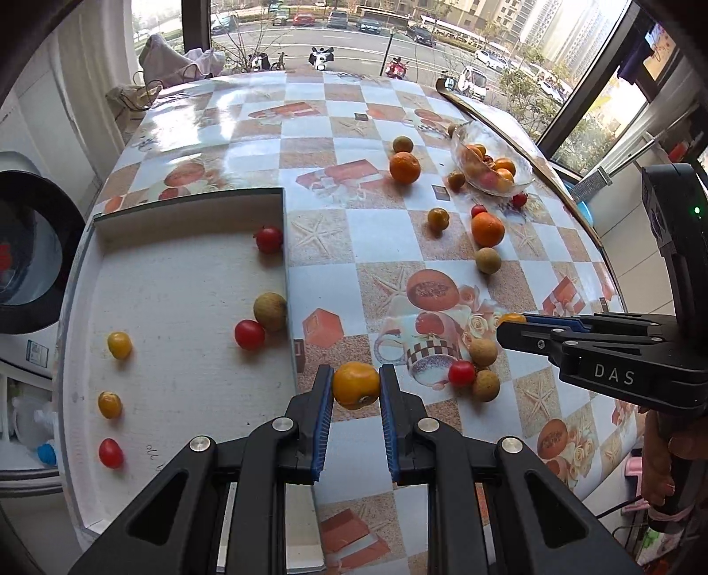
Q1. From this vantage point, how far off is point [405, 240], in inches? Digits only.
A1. 10.0

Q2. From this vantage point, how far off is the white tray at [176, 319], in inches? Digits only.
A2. 7.2

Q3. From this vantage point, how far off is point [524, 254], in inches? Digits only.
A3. 11.2

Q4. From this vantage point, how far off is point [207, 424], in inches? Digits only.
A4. 6.2

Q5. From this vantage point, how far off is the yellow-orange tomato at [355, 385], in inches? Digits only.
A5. 4.3

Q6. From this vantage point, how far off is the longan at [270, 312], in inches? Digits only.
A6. 7.0

